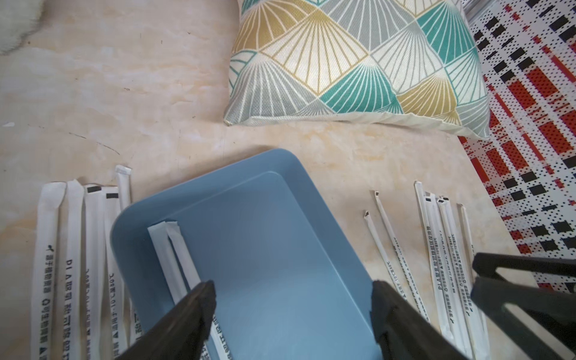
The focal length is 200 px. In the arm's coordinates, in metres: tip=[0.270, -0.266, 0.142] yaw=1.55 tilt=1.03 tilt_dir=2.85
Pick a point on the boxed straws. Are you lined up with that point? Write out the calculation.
Boxed straws: pixel (170, 259)
Where the gripper would land, going straight down: (239, 295)
Gap right in the picture ≈ -0.067 m
Gap up in the picture ≈ 0.028 m
Picture right, in the arm's axes = (cos(yaw), sin(yaw)) = (cos(1.55), sin(1.55)) = (0.021, 1.000)
Picture up, in the arm's axes = (-sin(yaw), cos(yaw)) = (-1.000, 0.021)
Move = gap right × picture right + gap up × picture up = -0.067 × (0.021, 1.000) + 0.028 × (-1.000, 0.021) = (-0.029, -0.066) m
New position = tip + move = (0.270, -0.266) + (-0.029, -0.066) = (0.241, -0.332) m
Distance to move = √((-0.029)² + (-0.066)²) = 0.072 m
Lined up (within 0.02 m)? 0.072 ≥ 0.02, so no
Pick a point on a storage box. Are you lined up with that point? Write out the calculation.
Storage box: pixel (265, 243)
Where the gripper would land, going straight down: (239, 295)
Gap right in the picture ≈ 0.023 m
Gap up in the picture ≈ 0.047 m
Picture right, in the arm's axes = (cos(yaw), sin(yaw)) = (cos(1.55), sin(1.55)) = (0.021, 1.000)
Picture up, in the arm's axes = (-sin(yaw), cos(yaw)) = (-1.000, 0.021)
Move = gap right × picture right + gap up × picture up = 0.023 × (0.021, 1.000) + 0.047 × (-1.000, 0.021) = (-0.047, 0.024) m
New position = tip + move = (0.270, -0.266) + (-0.047, 0.024) = (0.223, -0.242) m
Distance to move = √((-0.047)² + 0.024²) = 0.053 m
Lined up (within 0.02 m)? 0.053 ≥ 0.02, so no
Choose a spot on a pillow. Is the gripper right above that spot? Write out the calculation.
Pillow: pixel (358, 62)
Where the gripper would land, going straight down: (239, 295)
Gap right in the picture ≈ 0.079 m
Gap up in the picture ≈ 0.204 m
Picture right, in the arm's axes = (cos(yaw), sin(yaw)) = (cos(1.55), sin(1.55)) = (0.021, 1.000)
Picture up, in the arm's axes = (-sin(yaw), cos(yaw)) = (-1.000, 0.021)
Move = gap right × picture right + gap up × picture up = 0.079 × (0.021, 1.000) + 0.204 × (-1.000, 0.021) = (-0.202, 0.083) m
New position = tip + move = (0.270, -0.266) + (-0.202, 0.083) = (0.068, -0.183) m
Distance to move = √((-0.202)² + 0.083²) = 0.218 m
Lined up (within 0.02 m)? 0.218 ≥ 0.02, so no
